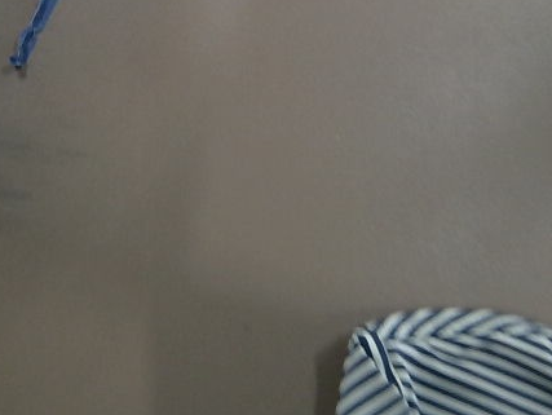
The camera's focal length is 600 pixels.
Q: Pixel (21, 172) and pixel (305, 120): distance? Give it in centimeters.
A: Just about 13.7 centimeters.
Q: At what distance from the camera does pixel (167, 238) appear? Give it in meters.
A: Estimated at 0.268 meters.
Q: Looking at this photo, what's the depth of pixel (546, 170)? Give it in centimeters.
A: Depth: 32.0 centimeters.
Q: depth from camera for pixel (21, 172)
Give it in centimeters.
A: It's 26.2 centimeters away.
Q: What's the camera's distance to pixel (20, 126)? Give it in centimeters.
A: The depth is 26.8 centimeters.
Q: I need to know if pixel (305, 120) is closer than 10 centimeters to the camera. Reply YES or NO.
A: NO
